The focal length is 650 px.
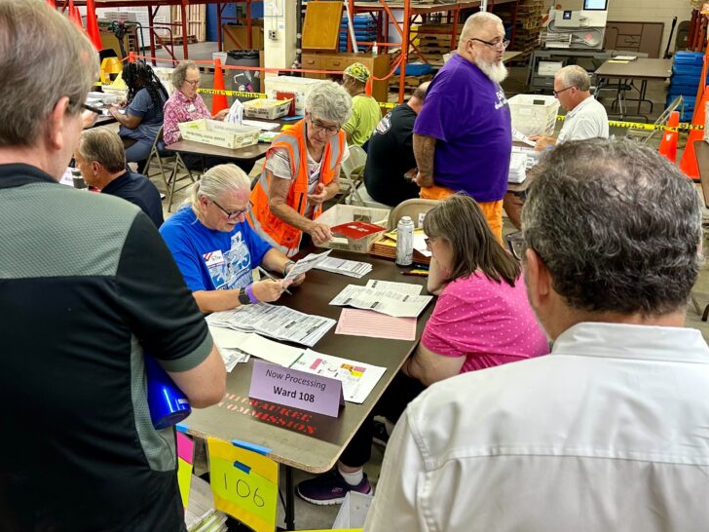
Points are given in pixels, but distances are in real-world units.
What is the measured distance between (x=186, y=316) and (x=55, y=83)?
0.39 metres

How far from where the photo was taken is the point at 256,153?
5441mm

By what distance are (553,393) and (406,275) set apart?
7.42 feet

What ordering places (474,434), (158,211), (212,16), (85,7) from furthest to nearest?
(212,16), (85,7), (158,211), (474,434)

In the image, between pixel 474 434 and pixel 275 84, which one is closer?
pixel 474 434

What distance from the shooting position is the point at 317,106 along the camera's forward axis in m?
3.28

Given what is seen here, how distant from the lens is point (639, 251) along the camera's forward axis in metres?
0.89

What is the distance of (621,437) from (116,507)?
2.55 feet

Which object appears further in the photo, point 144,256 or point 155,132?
point 155,132

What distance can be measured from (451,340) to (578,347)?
1510 mm

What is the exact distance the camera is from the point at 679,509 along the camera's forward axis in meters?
0.80

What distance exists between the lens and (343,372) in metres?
2.21

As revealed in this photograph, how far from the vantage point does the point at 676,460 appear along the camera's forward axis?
31.4 inches

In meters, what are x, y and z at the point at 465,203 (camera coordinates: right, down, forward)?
(0.42, -0.24, 2.51)

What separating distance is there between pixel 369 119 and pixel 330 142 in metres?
2.40

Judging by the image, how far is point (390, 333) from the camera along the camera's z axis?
251 centimetres

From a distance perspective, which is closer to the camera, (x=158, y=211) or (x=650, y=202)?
(x=650, y=202)

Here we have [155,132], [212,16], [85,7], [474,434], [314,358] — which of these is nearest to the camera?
[474,434]

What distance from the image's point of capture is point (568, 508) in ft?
2.68

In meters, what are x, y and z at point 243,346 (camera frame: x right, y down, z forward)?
(-0.40, 0.29, 2.34)

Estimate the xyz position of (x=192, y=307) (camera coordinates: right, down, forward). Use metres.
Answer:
(-0.26, 0.07, 1.04)

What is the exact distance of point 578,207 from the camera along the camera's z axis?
3.03ft

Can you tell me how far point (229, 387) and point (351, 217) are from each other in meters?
1.90
